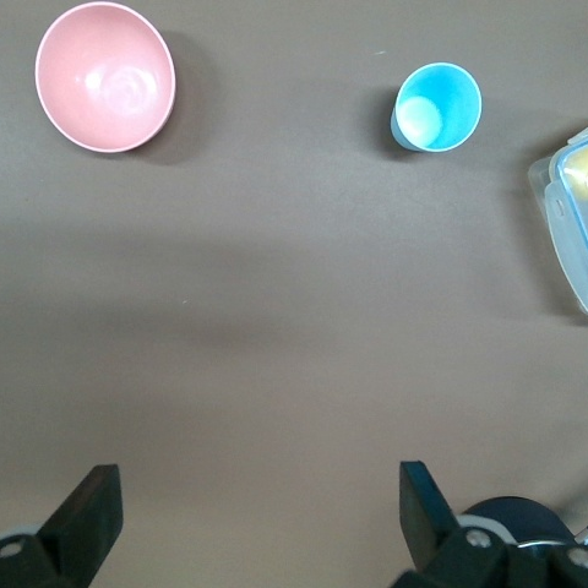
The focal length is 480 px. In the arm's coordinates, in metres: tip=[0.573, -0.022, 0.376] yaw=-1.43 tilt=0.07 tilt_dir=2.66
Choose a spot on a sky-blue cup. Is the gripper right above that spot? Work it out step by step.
Sky-blue cup: at (435, 115)
Going straight down, the gripper lands at: (294, 290)
Offset right in the image ≈ 0.151 m
Offset up in the image ≈ 0.185 m
Image right, in the arm's axes = (cos(yaw), sin(yaw)) = (cos(-1.43), sin(-1.43)) = (0.140, -0.990)
Image up, in the arm's axes = (-sin(yaw), cos(yaw)) = (0.990, 0.140)
Move = offset right * image right + offset up * image up = 0.151 * (0.140, -0.990) + 0.185 * (0.990, 0.140) = (0.204, -0.124) m
Target = tip + move = (0.573, -0.022) + (0.204, -0.124) = (0.777, -0.146) m
Length of the move = sqrt(0.204^2 + (-0.124)^2) = 0.239 m
Lined up (within 0.02 m)? 0.239 >= 0.02, so no
